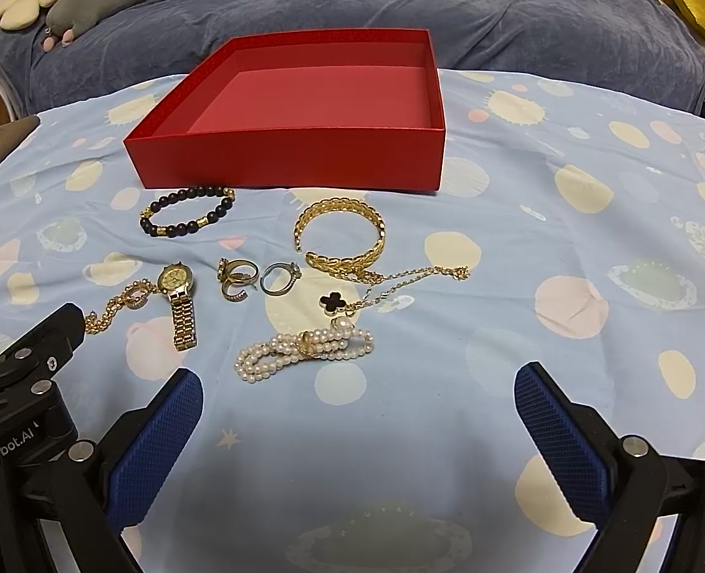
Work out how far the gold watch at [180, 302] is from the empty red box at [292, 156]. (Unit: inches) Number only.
4.7
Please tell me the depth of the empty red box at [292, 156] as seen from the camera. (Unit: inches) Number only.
9.5
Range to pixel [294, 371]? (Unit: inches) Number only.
7.2
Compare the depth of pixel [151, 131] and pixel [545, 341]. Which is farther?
pixel [151, 131]
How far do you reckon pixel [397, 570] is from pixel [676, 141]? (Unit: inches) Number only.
19.6
